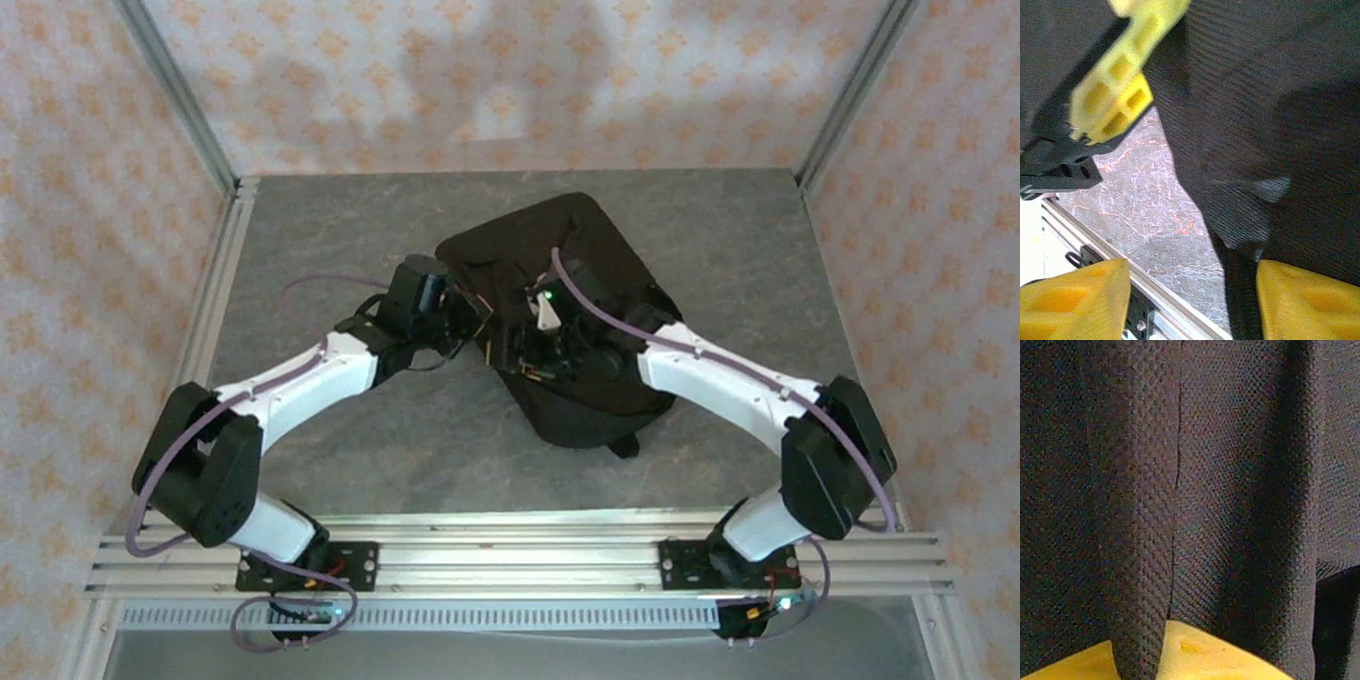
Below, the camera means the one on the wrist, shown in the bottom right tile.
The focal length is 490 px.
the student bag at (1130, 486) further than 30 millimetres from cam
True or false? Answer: True
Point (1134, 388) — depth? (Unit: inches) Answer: 2.6 inches
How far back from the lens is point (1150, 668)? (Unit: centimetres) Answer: 7.0 centimetres
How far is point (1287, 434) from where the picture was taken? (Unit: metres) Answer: 0.139 metres
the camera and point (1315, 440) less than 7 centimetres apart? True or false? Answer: False
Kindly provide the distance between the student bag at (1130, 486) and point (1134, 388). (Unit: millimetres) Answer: 14 millimetres
